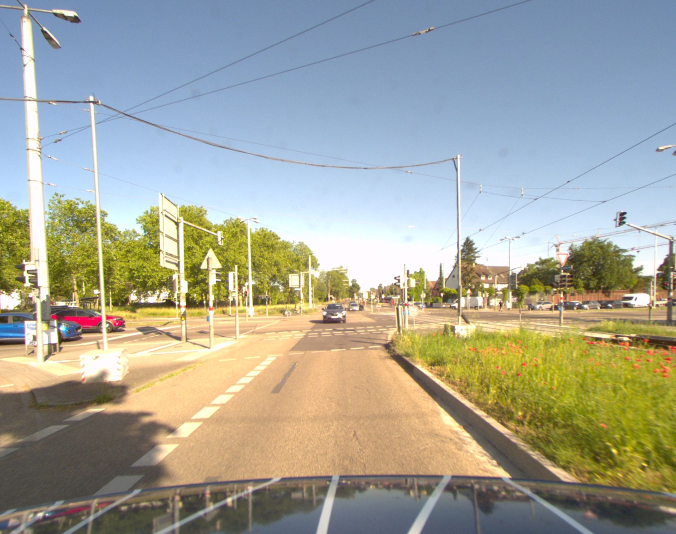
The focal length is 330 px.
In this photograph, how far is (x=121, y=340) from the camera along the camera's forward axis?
55.9 feet

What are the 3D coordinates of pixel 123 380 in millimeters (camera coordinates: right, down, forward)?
(-4869, 2557, 7174)

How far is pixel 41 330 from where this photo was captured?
985 cm

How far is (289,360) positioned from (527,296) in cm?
6656

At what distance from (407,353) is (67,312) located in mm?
20440

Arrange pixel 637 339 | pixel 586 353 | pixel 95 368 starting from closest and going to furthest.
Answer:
pixel 95 368 < pixel 586 353 < pixel 637 339

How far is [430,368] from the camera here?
7280 mm

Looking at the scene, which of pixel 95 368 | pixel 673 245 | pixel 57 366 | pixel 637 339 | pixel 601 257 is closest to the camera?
pixel 95 368

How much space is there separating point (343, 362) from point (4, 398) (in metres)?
7.47

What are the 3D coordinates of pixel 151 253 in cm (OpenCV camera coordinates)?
(-3139, -212, 5606)

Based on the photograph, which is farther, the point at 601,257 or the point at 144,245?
the point at 601,257

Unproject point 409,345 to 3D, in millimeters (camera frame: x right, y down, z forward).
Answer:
(2115, 2325, 9577)

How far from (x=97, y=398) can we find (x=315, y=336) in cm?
1188

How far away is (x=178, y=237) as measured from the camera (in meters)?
15.9

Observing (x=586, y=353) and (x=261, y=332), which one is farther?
(x=261, y=332)

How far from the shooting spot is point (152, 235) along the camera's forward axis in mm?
60149

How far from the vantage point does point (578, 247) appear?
71943 millimetres

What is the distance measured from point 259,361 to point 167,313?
47490mm

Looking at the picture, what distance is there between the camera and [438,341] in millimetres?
9132

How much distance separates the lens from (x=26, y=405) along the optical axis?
588 centimetres

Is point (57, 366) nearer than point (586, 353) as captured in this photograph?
No

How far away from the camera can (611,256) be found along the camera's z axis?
69.6 metres

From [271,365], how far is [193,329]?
50.5 ft
